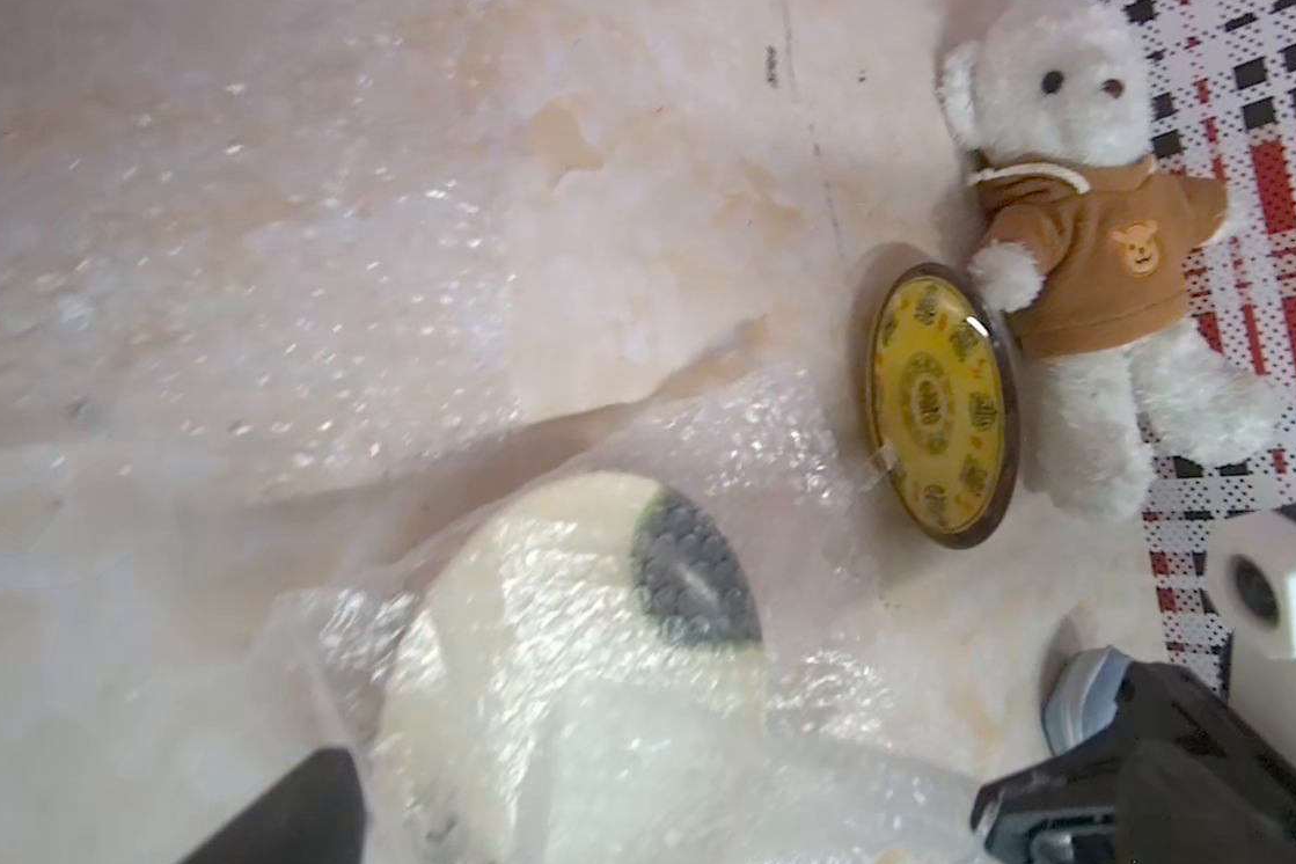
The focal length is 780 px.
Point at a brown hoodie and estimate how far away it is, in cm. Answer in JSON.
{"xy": [1108, 229], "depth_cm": 48.2}
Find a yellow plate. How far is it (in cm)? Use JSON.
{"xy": [938, 365], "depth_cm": 45.8}
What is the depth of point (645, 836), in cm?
28.4
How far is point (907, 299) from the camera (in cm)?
44.1
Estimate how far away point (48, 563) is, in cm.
18.8
